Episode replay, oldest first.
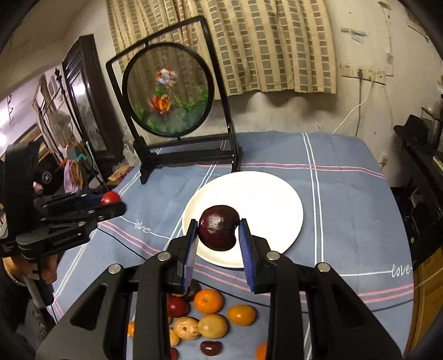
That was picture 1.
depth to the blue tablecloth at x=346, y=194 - 31.8 cm.
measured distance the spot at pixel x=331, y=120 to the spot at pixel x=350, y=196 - 81.0 cm.
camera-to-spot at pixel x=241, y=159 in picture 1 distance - 53.0 cm.
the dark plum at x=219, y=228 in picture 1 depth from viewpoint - 10.8 cm.
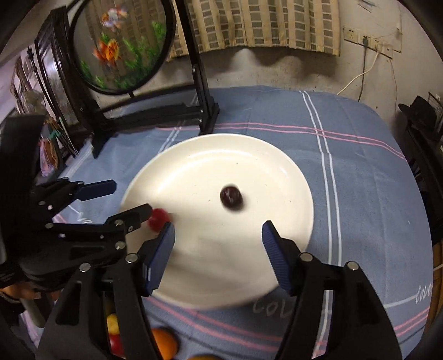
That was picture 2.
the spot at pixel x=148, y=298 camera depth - 16.1 cm.
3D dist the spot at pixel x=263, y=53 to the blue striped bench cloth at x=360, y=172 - 80.5 cm.
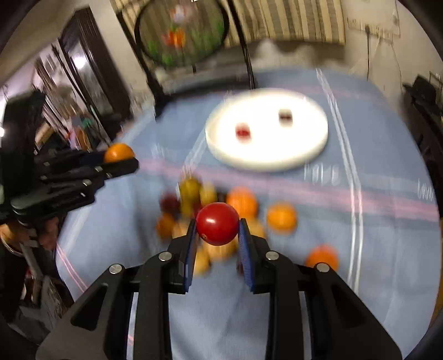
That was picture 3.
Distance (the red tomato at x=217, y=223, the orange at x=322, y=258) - 14.3 cm.
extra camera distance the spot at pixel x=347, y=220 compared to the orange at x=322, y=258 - 3.6 cm.
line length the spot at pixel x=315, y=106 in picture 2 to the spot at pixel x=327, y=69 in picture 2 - 61.2 cm.
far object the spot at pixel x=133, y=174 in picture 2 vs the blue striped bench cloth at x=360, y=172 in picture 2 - The spot at pixel x=133, y=174 in picture 2.
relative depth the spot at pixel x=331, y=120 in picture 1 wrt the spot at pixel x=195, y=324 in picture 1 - 67.0 cm.
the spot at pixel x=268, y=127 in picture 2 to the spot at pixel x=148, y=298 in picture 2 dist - 34.1 cm.
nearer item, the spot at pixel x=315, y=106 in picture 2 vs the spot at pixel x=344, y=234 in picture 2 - The spot at pixel x=344, y=234 in picture 2.
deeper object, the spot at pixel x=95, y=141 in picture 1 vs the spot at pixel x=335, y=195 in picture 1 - The spot at pixel x=95, y=141 in picture 1.
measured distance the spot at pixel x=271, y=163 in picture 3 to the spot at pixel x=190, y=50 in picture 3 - 42.5 cm.
